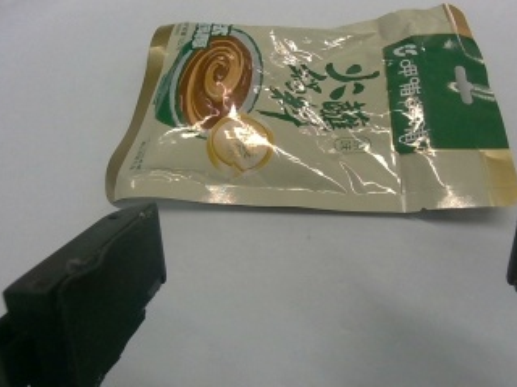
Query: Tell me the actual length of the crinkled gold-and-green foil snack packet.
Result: It comes to about 17.5 centimetres.
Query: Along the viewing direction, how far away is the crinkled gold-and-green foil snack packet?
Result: About 17.2 centimetres.
